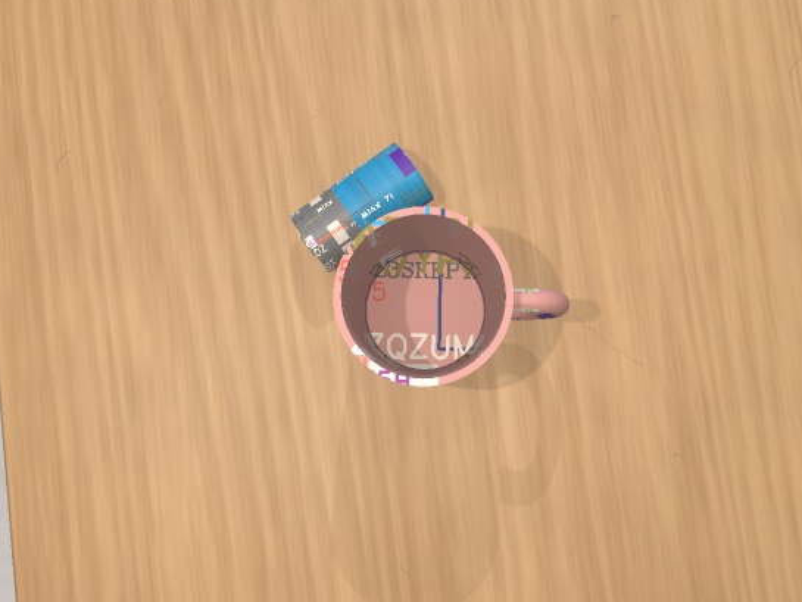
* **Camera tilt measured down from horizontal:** 85 deg
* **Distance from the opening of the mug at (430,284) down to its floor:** 86 millimeters
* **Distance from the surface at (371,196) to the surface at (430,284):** 55 millimeters
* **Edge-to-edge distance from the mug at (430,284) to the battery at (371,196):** 7 millimeters
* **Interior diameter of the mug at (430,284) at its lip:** 65 millimeters
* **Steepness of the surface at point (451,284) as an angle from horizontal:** 0 deg
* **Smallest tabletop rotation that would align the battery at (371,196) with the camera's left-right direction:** 36 deg
